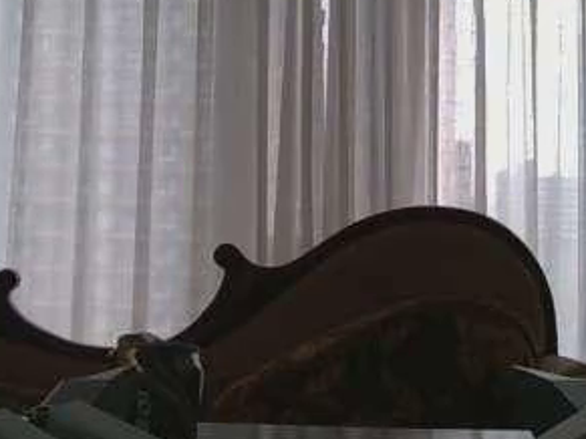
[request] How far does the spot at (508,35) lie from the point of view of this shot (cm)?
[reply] ~252 cm
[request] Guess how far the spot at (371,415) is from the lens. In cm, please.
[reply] ~157 cm
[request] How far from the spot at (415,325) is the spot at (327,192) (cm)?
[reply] ~91 cm
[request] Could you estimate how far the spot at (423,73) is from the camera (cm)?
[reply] ~251 cm
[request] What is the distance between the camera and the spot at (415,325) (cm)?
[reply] ~162 cm
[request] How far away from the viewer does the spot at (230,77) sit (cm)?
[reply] ~248 cm
